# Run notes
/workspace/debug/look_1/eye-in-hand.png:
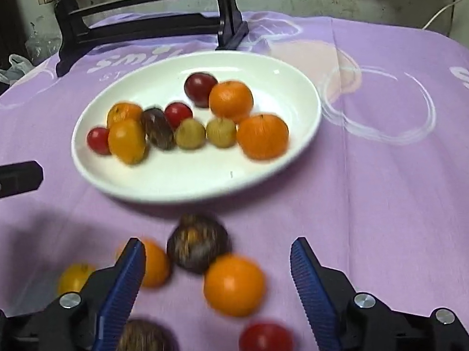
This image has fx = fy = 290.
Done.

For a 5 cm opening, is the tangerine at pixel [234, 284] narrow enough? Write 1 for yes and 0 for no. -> 1
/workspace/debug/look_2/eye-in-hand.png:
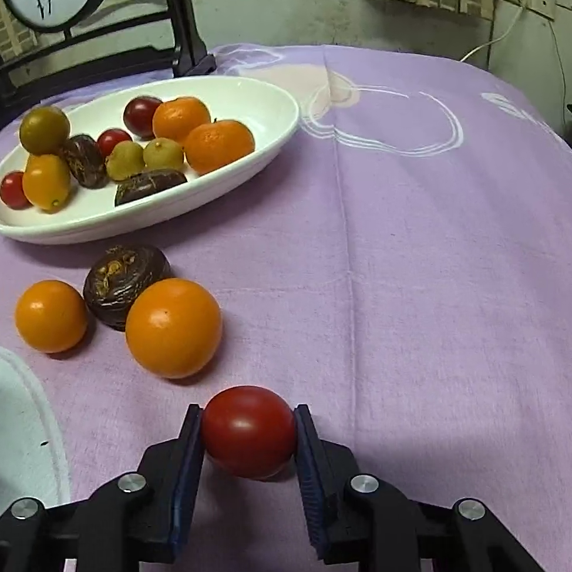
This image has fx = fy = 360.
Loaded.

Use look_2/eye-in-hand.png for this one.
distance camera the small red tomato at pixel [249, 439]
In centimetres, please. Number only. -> 10.1
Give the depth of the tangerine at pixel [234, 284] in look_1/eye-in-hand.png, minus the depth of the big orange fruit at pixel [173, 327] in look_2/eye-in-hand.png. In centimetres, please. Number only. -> 3.0
